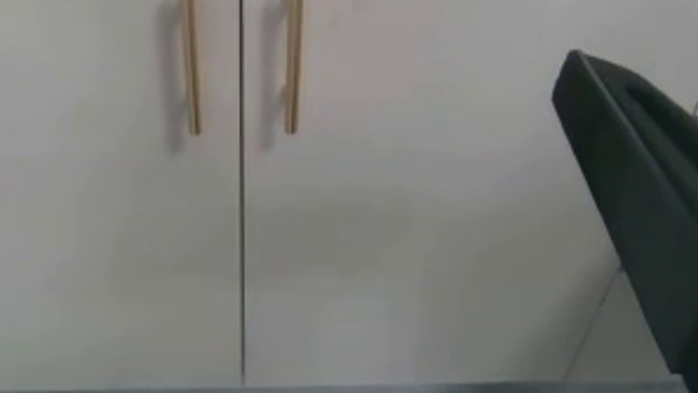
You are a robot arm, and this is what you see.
How far back from the lens is the surface at (273, 231)? Roughly is fine.
=> 31 inches.
How far back from the lens is the surface at (247, 142)? Roughly is fine.
=> 27 inches.
How far back from the lens is the surface at (381, 292)? Roughly is fine.
=> 35 inches.
How far back from the lens is the surface at (231, 116)? Roughly is fine.
=> 26 inches.
How far back from the lens is the surface at (191, 295)? Roughly is fine.
=> 33 inches.
How far back from the lens is the surface at (327, 252)? Roughly is fine.
=> 32 inches.
